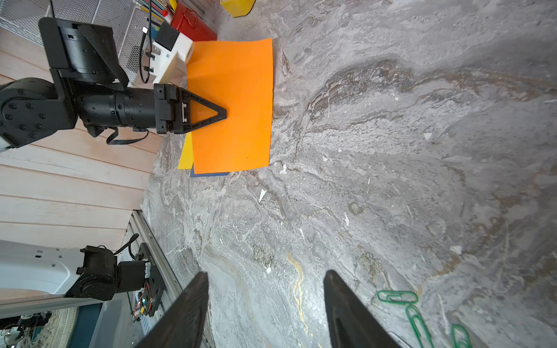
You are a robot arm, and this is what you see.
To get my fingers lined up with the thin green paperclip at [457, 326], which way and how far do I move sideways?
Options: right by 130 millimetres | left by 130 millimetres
right by 130 millimetres
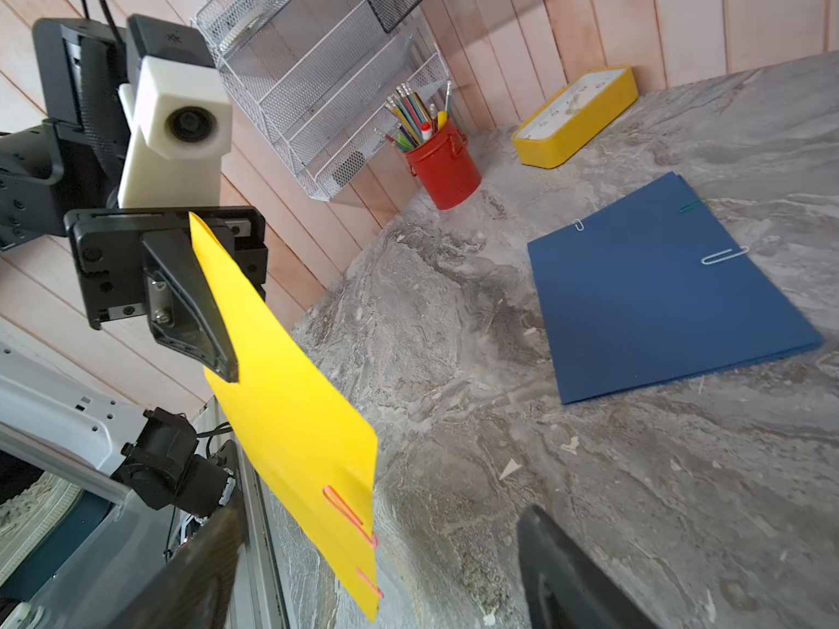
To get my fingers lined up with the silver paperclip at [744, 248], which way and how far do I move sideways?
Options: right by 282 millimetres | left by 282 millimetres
right by 282 millimetres
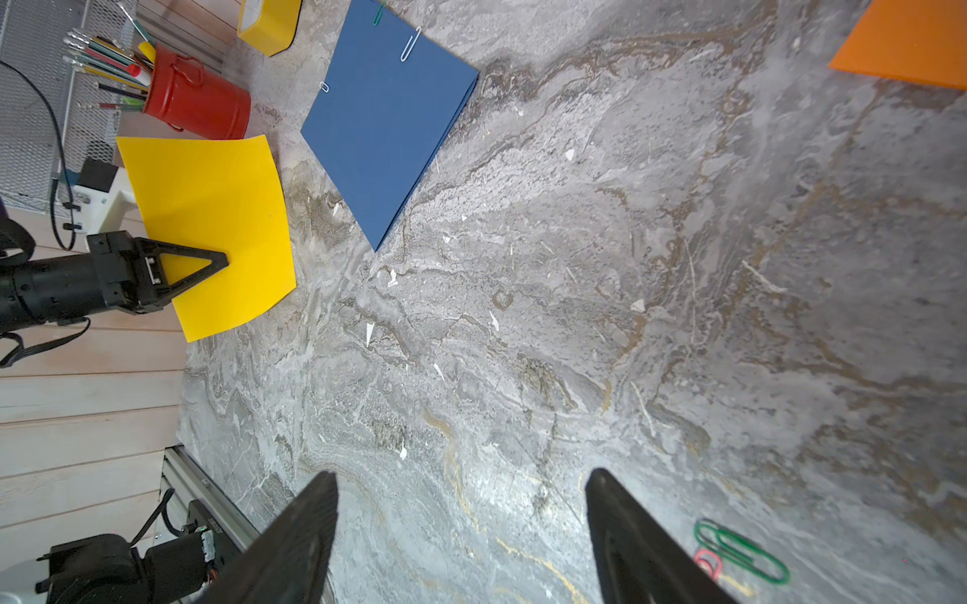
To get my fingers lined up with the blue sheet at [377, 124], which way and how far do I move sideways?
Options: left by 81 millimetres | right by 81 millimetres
left by 81 millimetres
